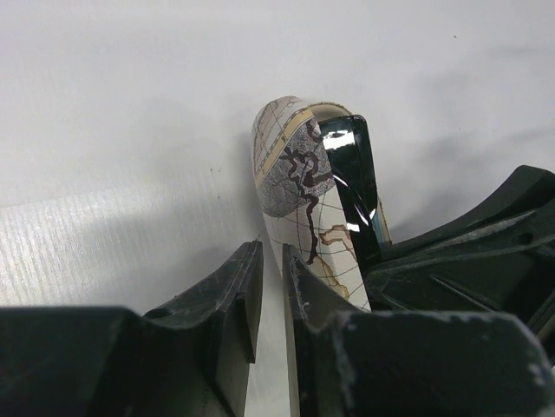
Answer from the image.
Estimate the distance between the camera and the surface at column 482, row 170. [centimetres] 30
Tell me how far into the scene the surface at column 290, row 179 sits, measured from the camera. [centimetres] 15
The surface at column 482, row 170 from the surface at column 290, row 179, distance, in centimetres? 24
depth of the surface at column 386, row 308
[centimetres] 18
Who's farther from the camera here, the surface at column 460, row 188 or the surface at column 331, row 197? surface at column 460, row 188
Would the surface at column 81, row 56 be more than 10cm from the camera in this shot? yep
